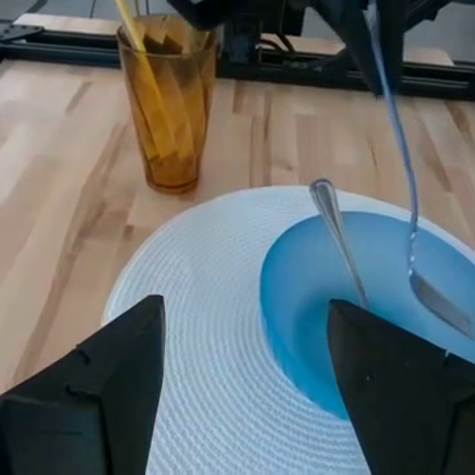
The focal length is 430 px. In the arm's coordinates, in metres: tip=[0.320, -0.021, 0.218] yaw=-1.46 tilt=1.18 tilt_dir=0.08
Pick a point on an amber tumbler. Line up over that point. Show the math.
Amber tumbler: at (166, 102)
Where the gripper would land: below the image
Error right in the image ≈ -0.048 m
Error up in the image ≈ 0.311 m
Image right, in the arm's axes = (cos(yaw), sin(yaw)) = (cos(-1.46), sin(-1.46)) = (0.111, -0.994)
Image up, in the arm's axes = (-sin(yaw), cos(yaw)) = (0.994, 0.111)
Move = error right × image right + error up × image up = -0.048 × (0.111, -0.994) + 0.311 × (0.994, 0.111) = (0.304, 0.082) m
Goal = tip + move = (0.320, -0.021) + (0.304, 0.082) = (0.624, 0.061) m
Length of the move = √(0.304² + 0.082²) = 0.315 m
Lined up before the move (within 0.02 m)? 0.315 ≥ 0.02, so no
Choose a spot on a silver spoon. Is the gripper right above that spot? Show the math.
Silver spoon: at (338, 243)
Where the gripper would land: below the image
Error right in the image ≈ 0.102 m
Error up in the image ≈ 0.191 m
Image right, in the arm's axes = (cos(yaw), sin(yaw)) = (cos(-1.46), sin(-1.46)) = (0.111, -0.994)
Image up, in the arm's axes = (-sin(yaw), cos(yaw)) = (0.994, 0.111)
Move = error right × image right + error up × image up = 0.102 × (0.111, -0.994) + 0.191 × (0.994, 0.111) = (0.201, -0.080) m
Goal = tip + move = (0.320, -0.021) + (0.201, -0.080) = (0.521, -0.101) m
Length of the move = √(0.201² + (-0.080)²) = 0.216 m
Lined up (within 0.02 m)? 0.216 ≥ 0.02, so no
